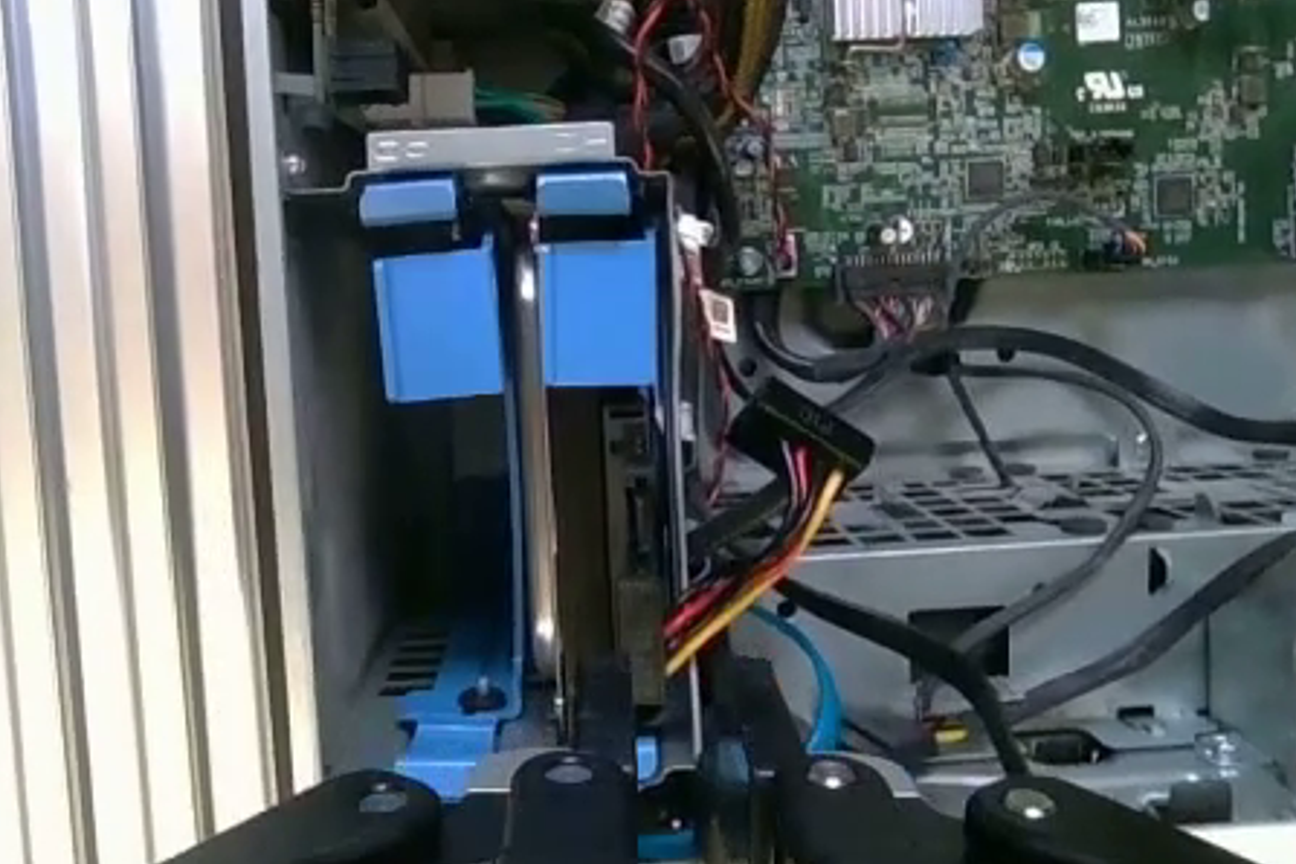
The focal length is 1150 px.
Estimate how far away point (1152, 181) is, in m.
0.34
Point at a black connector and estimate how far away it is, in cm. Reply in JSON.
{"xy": [781, 418], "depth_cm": 20.5}
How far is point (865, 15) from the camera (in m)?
0.33
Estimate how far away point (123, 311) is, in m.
0.36
